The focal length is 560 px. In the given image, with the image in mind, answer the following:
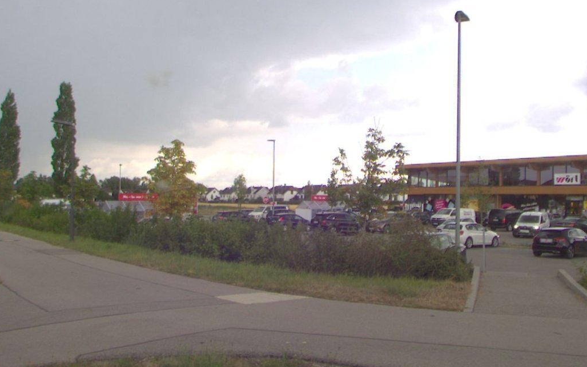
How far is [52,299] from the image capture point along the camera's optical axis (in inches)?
308

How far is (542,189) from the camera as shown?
66.7m

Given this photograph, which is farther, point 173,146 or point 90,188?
point 90,188

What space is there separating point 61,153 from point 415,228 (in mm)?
74099

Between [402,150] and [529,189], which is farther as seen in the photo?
[529,189]

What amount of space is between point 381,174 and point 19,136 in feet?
232

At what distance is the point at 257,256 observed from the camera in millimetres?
16718

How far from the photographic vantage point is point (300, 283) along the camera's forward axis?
31.1ft

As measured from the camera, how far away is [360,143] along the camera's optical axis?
15828mm

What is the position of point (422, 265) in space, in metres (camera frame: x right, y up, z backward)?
(2.57, -1.57, -11.12)

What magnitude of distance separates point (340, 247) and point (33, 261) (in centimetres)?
729

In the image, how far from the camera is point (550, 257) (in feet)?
90.0

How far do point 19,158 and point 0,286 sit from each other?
7306 cm

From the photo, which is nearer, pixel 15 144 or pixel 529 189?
pixel 529 189

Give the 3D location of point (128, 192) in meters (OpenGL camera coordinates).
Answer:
(-12.13, -0.62, -41.34)

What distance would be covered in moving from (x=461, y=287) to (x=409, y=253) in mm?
2591

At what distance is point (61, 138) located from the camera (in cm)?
7900

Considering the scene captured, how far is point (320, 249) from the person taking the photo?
13493 millimetres

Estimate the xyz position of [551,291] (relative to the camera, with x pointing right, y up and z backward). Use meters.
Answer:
(4.72, -1.89, -10.21)

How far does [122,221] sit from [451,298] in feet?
68.7

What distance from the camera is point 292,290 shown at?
9.14 m

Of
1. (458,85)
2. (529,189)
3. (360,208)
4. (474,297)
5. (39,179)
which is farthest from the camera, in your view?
(529,189)

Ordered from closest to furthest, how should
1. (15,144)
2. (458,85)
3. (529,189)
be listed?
(458,85)
(529,189)
(15,144)
